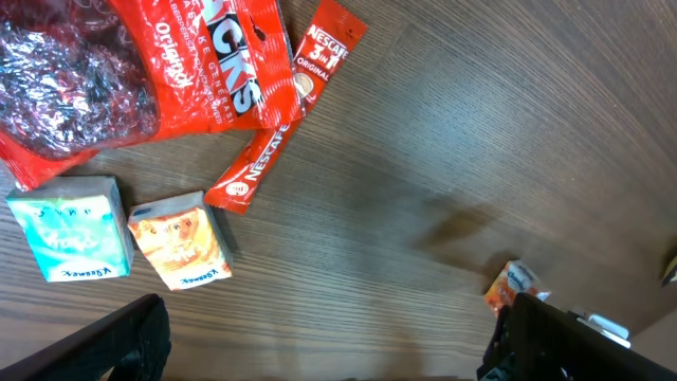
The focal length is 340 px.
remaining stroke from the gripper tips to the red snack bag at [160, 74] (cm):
10
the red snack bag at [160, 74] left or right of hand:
left
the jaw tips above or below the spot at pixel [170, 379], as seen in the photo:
above
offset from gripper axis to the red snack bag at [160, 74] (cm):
9 left, then 5 up
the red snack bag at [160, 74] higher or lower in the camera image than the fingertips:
higher
